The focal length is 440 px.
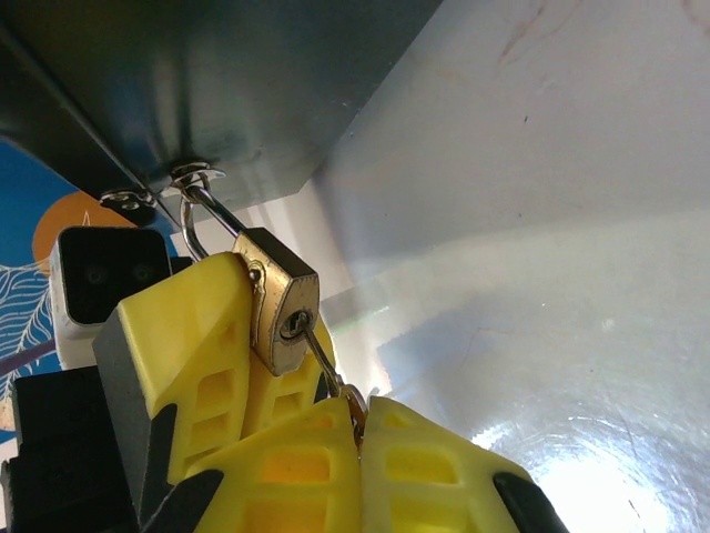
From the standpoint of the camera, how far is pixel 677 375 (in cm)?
8.5

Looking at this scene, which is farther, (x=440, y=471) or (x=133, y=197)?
(x=133, y=197)

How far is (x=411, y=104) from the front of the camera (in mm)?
134

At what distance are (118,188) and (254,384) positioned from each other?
7.3 centimetres

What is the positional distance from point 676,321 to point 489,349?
7.3 centimetres

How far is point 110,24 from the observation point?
0.066m

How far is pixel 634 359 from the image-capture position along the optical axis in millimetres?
93

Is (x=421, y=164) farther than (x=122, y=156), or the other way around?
(x=421, y=164)

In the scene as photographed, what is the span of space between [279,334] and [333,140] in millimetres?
98

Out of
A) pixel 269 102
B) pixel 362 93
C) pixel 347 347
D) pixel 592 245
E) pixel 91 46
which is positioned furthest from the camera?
pixel 347 347

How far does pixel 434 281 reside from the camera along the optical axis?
0.553ft

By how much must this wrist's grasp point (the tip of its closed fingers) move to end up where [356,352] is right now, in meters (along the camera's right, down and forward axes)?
(0.003, 0.038, 0.263)

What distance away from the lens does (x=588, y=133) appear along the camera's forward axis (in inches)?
3.19

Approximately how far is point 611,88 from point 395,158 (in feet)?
0.290

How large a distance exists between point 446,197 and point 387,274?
83 millimetres

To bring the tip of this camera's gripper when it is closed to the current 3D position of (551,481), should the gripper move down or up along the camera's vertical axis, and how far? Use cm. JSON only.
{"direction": "down", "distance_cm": 4.0}

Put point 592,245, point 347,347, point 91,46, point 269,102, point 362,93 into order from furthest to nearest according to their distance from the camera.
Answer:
point 347,347 > point 362,93 > point 269,102 > point 592,245 > point 91,46

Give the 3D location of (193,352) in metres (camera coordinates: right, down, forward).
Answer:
(-0.037, 0.021, 0.102)

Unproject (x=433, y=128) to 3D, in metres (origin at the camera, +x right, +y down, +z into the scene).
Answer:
(0.024, -0.040, 0.128)

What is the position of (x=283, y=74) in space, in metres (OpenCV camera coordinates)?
(-0.016, -0.045, 0.102)

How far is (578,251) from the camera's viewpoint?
95 millimetres

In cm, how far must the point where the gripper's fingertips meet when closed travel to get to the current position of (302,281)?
3.4

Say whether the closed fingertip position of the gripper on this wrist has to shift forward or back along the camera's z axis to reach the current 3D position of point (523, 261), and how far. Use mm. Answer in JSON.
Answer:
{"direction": "forward", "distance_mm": 20}

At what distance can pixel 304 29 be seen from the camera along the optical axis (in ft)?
0.286

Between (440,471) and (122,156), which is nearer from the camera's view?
(440,471)

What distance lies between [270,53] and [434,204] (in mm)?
74

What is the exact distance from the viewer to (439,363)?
0.198m
